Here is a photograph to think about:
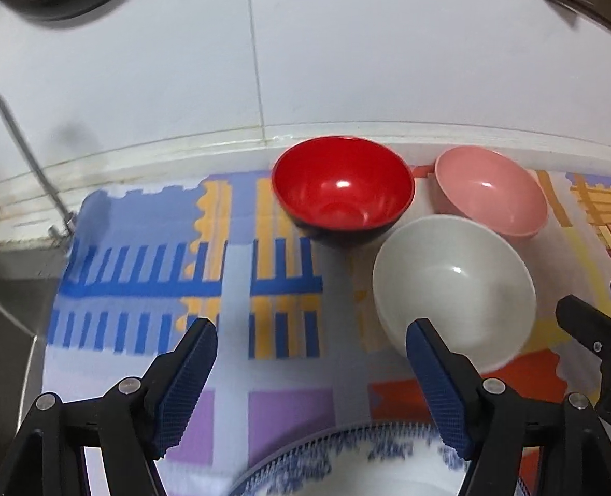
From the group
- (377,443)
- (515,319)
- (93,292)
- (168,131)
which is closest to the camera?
(377,443)

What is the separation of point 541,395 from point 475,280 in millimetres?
121

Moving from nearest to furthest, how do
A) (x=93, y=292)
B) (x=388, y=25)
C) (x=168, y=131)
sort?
1. (x=388, y=25)
2. (x=93, y=292)
3. (x=168, y=131)

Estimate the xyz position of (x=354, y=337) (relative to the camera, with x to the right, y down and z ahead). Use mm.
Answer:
(38, 70, 238)

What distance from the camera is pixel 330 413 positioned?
0.663 ft

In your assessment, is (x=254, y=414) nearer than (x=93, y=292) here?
Yes

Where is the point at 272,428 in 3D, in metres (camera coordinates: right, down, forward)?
(-0.023, 0.126, 0.196)

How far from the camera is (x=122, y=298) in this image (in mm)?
262

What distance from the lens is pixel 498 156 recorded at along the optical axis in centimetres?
29.7

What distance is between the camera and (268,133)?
1.073 ft

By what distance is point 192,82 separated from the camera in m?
0.27

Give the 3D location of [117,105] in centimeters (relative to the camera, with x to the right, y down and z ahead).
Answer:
(-20.4, -15.2, 27.4)

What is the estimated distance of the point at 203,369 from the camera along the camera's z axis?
93 millimetres

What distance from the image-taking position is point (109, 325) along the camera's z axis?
9.64 inches

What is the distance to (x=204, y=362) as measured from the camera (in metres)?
0.09

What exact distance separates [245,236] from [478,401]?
0.26 meters

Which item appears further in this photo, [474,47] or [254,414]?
[474,47]

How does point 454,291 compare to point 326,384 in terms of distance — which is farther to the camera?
point 454,291

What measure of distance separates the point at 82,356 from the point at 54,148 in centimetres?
26.4

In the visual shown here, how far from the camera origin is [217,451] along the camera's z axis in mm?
184

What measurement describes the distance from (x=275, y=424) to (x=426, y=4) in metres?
0.37

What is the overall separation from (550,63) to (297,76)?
1.001 feet

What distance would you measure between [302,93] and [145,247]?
224 millimetres
